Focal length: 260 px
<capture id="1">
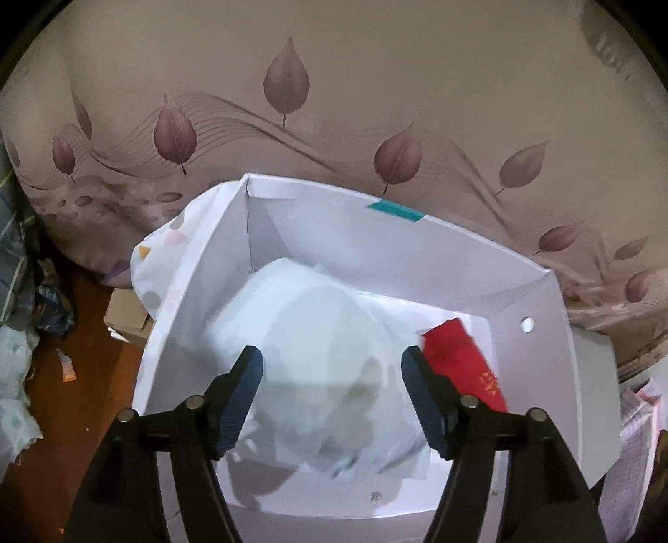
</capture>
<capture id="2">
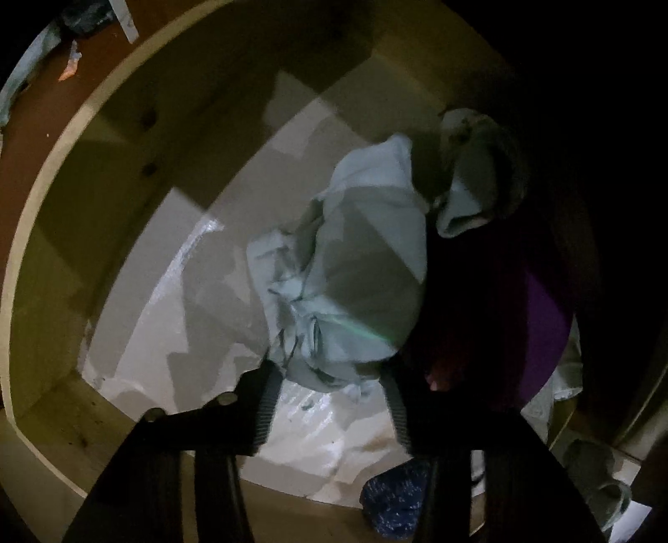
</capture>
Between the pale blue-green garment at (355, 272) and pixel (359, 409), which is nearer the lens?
pale blue-green garment at (355, 272)
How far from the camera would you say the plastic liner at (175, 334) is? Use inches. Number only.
4.3
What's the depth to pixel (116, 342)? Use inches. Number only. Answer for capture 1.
21.9
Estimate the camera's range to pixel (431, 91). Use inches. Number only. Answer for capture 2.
4.9
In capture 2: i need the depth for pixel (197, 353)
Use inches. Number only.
4.5
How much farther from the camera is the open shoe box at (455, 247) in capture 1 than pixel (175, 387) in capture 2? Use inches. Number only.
3.0
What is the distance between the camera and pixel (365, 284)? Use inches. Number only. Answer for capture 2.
4.1
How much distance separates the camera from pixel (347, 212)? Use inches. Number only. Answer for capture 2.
4.4
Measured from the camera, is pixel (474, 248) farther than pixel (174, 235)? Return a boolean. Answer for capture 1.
false
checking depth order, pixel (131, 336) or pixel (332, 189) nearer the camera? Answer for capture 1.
pixel (332, 189)
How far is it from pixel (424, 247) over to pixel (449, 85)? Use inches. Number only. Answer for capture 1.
6.9
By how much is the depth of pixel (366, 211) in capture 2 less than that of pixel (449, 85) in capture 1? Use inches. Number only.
2.7
